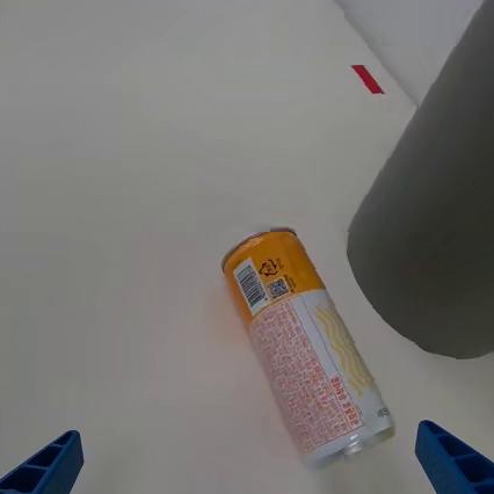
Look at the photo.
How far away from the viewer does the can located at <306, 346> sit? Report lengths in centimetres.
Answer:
24.0
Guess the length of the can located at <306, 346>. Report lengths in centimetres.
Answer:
13.2
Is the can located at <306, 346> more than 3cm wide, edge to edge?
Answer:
Yes.
